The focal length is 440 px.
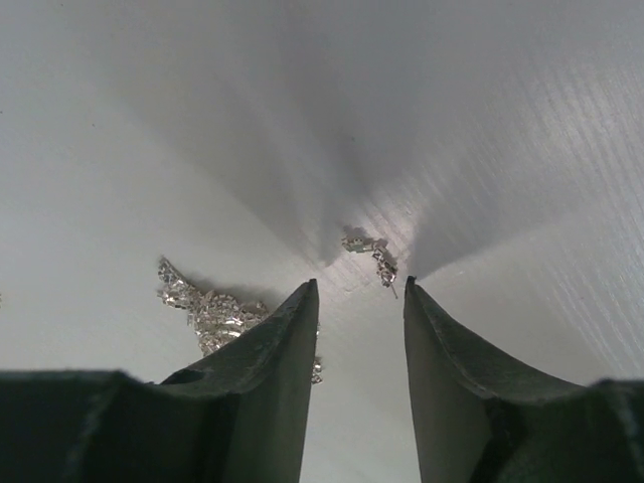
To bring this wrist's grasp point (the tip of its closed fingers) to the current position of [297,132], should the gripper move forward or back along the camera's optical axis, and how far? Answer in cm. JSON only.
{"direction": "back", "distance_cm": 1.9}

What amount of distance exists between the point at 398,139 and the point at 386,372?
10.6 centimetres

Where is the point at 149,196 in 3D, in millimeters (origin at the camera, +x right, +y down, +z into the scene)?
(-59, -16, 156)

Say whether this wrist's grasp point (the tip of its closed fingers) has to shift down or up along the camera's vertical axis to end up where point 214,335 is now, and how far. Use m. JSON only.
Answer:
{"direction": "down", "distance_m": 0.024}

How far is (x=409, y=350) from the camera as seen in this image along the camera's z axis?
135mm

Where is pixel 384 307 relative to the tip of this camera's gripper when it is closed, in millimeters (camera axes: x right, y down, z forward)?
(11, 8, 14)

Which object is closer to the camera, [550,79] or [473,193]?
[550,79]

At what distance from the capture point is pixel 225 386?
0.068 meters

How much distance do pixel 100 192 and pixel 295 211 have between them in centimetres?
7.1

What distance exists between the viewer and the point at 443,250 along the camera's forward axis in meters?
0.142

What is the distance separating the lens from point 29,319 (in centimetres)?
21.7

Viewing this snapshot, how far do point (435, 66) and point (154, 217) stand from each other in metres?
0.109

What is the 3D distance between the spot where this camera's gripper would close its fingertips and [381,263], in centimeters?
1.2

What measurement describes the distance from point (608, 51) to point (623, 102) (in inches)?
0.55

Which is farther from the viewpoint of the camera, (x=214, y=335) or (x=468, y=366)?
(x=214, y=335)

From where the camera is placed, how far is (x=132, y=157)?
14.8 cm

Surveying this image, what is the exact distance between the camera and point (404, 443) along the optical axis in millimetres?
214

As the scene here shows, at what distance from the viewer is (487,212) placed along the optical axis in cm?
13.0

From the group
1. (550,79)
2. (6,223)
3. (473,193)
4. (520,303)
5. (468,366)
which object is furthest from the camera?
(6,223)

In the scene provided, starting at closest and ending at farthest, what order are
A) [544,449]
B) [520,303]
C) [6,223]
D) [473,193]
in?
[544,449]
[473,193]
[520,303]
[6,223]

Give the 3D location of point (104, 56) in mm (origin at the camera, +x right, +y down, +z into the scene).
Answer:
(-62, -53, 130)

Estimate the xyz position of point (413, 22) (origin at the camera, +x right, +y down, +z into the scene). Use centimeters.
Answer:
(2.3, -5.4, 10.5)

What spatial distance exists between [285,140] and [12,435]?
0.358ft

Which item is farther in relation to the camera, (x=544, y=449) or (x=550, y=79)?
(x=550, y=79)

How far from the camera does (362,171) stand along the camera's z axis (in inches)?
5.19

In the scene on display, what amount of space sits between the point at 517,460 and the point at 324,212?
0.341 feet

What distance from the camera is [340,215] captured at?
143 mm
